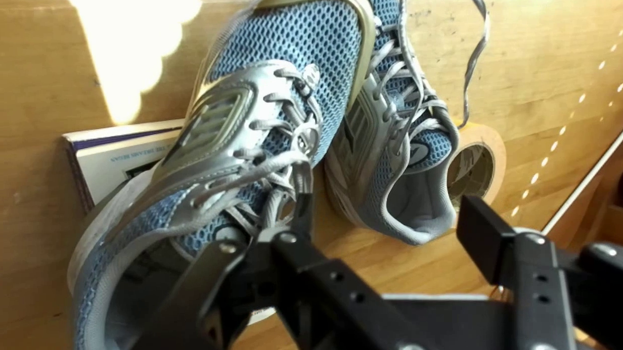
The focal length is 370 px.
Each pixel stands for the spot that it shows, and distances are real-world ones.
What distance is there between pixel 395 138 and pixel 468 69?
0.200 meters

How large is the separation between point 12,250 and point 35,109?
104mm

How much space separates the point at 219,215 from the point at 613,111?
0.678 meters

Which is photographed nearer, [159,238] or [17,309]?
[159,238]

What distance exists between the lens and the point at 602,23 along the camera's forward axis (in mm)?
507

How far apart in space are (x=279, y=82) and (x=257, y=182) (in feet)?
0.183

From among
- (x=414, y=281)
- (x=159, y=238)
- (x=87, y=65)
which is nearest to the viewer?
(x=159, y=238)

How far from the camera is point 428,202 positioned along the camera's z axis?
336 millimetres

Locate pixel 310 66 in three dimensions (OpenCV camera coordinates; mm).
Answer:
(-1, -62, 214)

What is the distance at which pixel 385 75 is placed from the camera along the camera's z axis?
0.856 ft

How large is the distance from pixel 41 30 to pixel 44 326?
22.0 centimetres

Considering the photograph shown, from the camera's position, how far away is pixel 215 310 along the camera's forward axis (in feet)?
0.300

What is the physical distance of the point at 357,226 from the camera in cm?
37.7

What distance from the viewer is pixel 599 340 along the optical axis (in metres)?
0.108

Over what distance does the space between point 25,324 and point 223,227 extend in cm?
22.6

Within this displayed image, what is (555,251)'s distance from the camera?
116mm

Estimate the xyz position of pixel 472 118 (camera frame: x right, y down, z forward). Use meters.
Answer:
(0.194, -0.068, 0.445)

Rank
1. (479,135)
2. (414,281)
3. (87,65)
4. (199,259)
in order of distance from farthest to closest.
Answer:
(414,281) > (479,135) > (87,65) > (199,259)

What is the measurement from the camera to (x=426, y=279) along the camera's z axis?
0.493m

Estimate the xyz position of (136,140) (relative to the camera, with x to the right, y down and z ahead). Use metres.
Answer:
(-0.117, -0.023, 0.250)

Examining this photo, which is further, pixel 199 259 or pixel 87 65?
pixel 87 65

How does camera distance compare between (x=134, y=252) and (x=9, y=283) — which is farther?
(x=9, y=283)

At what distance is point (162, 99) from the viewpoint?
283mm
